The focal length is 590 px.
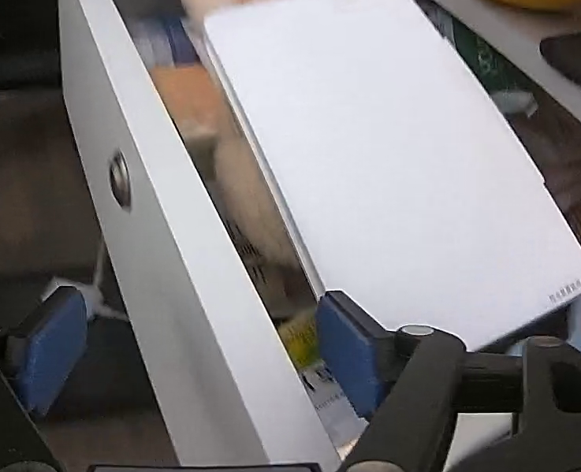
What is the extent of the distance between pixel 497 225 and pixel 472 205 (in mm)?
13

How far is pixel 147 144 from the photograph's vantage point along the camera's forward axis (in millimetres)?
194

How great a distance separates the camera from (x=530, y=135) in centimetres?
31.1

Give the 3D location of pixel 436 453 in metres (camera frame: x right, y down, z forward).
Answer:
(0.020, 0.029, 0.073)

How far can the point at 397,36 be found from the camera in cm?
25.9

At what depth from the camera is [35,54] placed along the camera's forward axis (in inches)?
14.91

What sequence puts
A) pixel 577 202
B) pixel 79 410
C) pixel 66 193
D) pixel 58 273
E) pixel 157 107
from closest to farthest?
pixel 157 107
pixel 577 202
pixel 79 410
pixel 58 273
pixel 66 193

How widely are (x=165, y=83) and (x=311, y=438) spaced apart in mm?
216

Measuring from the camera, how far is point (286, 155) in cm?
22.4

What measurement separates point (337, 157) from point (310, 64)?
48 millimetres

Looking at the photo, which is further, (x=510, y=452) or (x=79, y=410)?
(x=79, y=410)

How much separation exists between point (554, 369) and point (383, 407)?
0.03 m

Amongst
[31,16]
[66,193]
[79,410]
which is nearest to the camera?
[31,16]

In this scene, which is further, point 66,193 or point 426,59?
point 66,193

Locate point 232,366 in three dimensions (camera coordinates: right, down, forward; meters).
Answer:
(-0.014, 0.033, 0.147)

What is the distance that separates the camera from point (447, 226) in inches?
8.57

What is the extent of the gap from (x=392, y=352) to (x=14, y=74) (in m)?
0.36

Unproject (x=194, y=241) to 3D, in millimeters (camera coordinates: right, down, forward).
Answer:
(-28, 2, 171)

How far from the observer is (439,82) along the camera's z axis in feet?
0.82

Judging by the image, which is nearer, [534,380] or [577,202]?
[534,380]

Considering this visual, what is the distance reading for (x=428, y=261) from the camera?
0.691ft

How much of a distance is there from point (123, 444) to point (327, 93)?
0.74 metres

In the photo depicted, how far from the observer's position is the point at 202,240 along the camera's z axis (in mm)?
172
